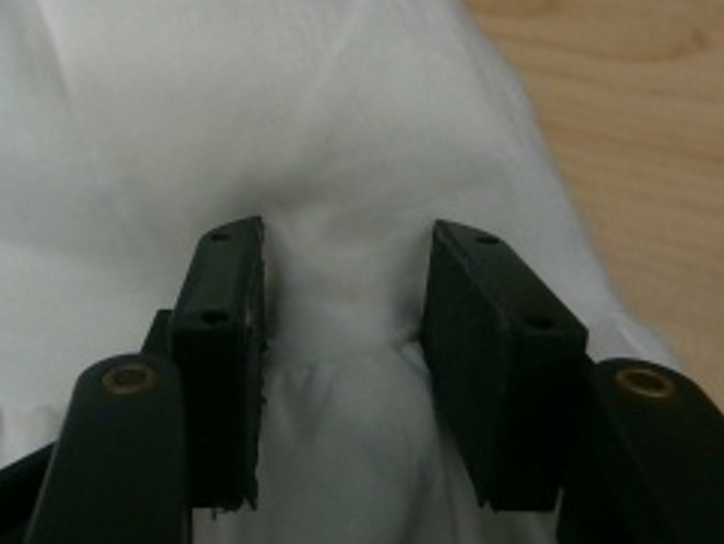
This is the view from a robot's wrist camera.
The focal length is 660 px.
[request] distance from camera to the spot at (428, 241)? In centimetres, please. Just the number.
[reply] 10.9
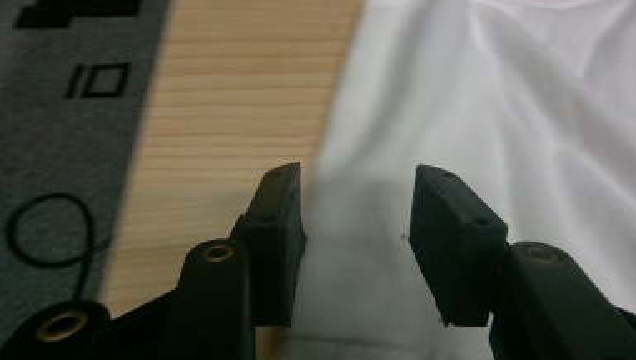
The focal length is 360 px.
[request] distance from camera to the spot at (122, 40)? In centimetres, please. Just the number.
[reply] 102.4
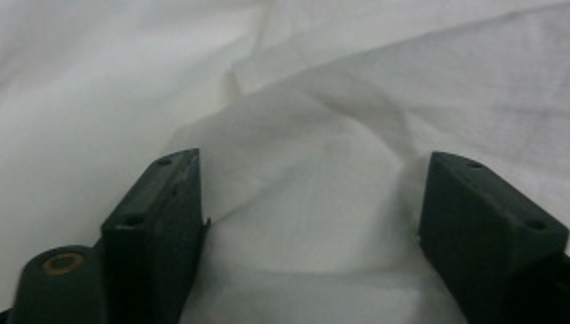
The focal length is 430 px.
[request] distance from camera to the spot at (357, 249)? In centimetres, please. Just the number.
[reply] 10.7
